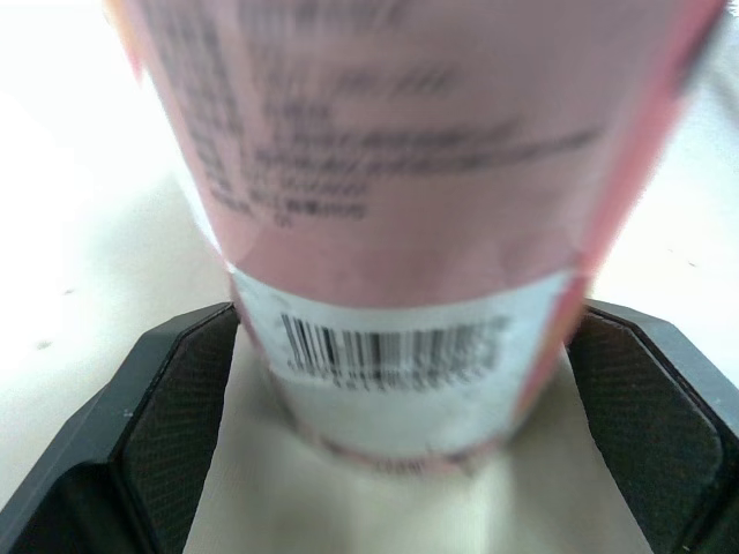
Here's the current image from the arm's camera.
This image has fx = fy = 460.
### Give the depth of the point at 505,388 relative to the camera.
62 millimeters

### Okay, the point at 181,293 versus the tube at 400,345: which one's closer to the camera?
the tube at 400,345

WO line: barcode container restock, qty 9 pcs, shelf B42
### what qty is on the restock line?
The restock quantity is 9 pcs.

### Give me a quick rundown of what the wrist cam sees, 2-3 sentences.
A pinkish-red cylindrical container with a white band and a barcode near its far end sits between two dark gripper fingers. The printed text on it is too blurry to read. The background is a pale, mostly plain surface with a few small dark specks.

### need distance the tube at 400,345 to the point at 282,359
17 millimeters

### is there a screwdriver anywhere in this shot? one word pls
No

